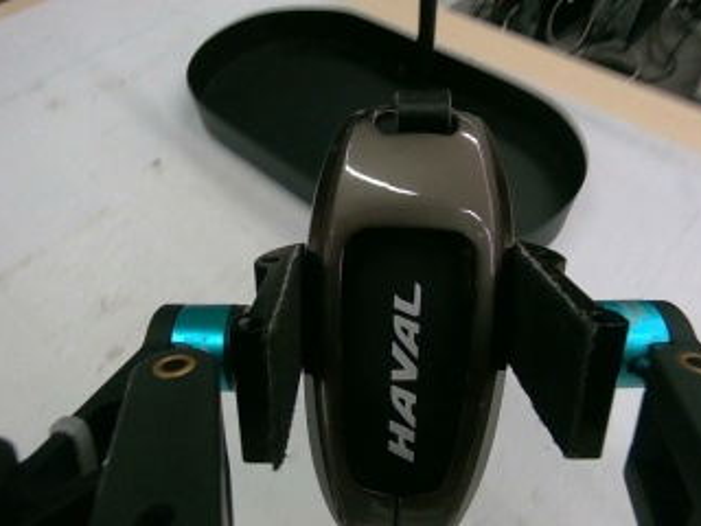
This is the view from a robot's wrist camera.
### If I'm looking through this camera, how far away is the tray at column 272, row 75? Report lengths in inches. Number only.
15.1

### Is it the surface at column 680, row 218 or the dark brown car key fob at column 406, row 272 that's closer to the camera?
dark brown car key fob at column 406, row 272

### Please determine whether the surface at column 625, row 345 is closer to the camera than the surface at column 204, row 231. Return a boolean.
True

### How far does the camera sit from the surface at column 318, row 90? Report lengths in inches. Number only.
14.5

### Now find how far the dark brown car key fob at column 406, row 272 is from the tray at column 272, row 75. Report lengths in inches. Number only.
13.3

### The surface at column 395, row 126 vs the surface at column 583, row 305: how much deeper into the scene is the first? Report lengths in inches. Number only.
1.2

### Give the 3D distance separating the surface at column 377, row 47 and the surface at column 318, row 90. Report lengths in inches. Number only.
2.4

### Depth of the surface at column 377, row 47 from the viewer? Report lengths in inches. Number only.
14.8

